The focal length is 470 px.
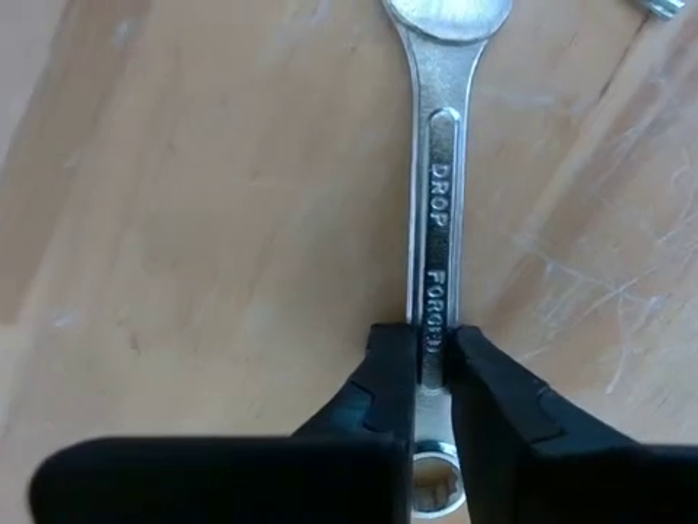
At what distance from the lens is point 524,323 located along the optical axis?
10.5cm

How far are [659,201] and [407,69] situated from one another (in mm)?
61

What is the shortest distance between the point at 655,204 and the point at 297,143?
77 millimetres

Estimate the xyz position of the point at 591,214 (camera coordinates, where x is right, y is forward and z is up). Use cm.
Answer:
(5.2, 9.9, 1.0)

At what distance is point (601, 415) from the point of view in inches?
4.30

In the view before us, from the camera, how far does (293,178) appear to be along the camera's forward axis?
9.9 cm

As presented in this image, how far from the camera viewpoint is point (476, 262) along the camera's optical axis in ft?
0.334

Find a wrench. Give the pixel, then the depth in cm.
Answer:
(436, 191), 9.6 cm

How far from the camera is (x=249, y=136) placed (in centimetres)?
9.7

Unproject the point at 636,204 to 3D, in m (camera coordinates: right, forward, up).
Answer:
(0.062, 0.098, 0.012)

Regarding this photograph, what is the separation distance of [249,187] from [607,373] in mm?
92

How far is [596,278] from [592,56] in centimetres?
4.7

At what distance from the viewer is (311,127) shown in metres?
0.097

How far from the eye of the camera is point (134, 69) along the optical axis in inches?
3.75

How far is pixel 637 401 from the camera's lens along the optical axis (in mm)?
108
